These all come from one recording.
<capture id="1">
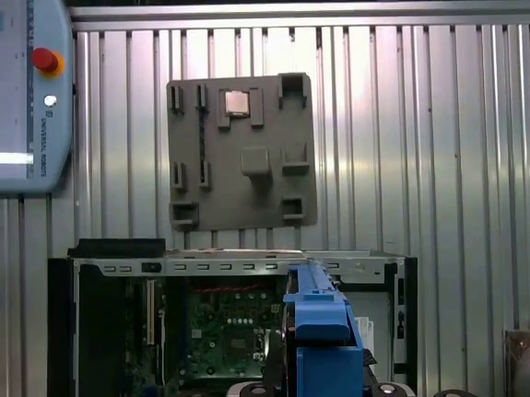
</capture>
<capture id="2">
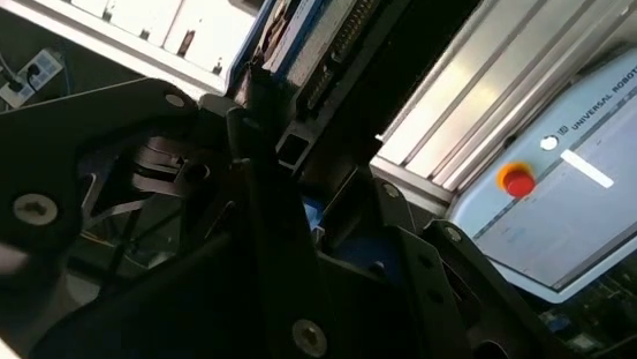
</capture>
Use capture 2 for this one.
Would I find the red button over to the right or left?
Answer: right
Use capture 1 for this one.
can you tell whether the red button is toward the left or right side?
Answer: left
